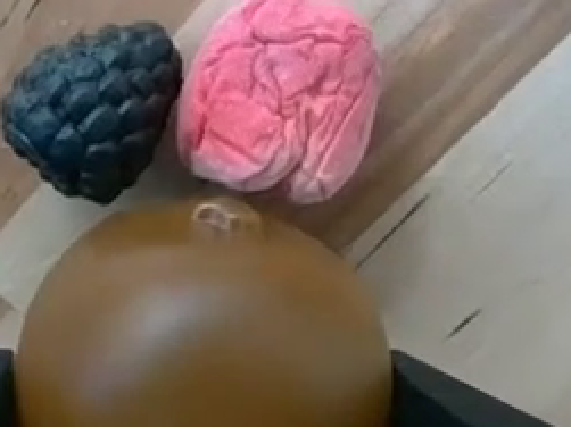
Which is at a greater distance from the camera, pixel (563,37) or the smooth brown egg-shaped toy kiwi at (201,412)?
Looks like pixel (563,37).
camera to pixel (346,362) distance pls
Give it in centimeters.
That's 9.4 cm.
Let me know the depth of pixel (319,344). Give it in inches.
About 3.6 in.
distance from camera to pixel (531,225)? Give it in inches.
I'd estimate 5.1 in.
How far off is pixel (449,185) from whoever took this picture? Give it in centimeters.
I'd say 12.6 cm.
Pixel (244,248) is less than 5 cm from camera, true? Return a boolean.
false
